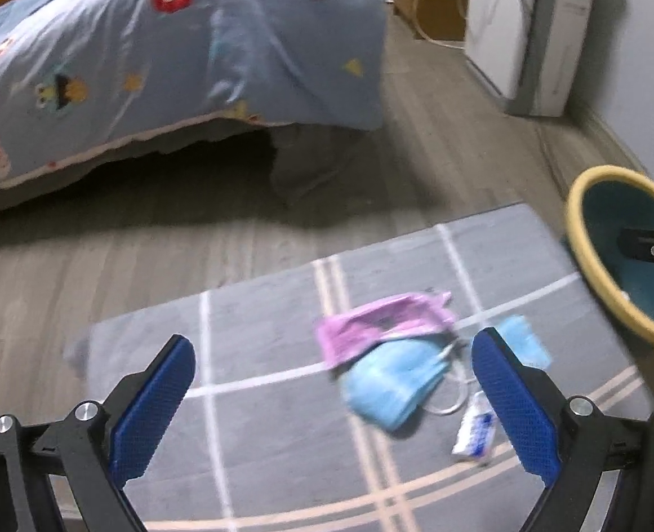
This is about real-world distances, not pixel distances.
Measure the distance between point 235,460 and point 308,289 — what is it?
0.558ft

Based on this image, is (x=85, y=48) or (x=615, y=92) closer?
(x=85, y=48)

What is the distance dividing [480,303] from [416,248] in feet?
0.28

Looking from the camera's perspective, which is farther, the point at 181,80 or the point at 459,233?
the point at 181,80

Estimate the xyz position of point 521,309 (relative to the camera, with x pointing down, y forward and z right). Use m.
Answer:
(0.044, 0.290, 0.183)

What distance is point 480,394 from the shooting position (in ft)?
0.82

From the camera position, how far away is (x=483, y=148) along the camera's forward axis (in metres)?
0.79

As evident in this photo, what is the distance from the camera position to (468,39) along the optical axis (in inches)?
38.24

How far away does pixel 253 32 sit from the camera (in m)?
0.44

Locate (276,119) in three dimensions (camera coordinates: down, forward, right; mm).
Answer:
(-242, 538, -85)

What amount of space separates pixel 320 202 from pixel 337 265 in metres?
0.40

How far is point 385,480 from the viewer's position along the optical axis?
228 mm

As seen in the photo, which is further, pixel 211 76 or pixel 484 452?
pixel 211 76

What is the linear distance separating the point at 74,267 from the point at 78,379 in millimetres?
293

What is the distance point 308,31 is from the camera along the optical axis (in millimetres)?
450

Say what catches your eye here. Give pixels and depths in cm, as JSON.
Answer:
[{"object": "grey rug", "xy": [250, 431], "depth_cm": 25.8}]

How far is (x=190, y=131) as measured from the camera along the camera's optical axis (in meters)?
0.61

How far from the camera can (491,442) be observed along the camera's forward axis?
0.23m
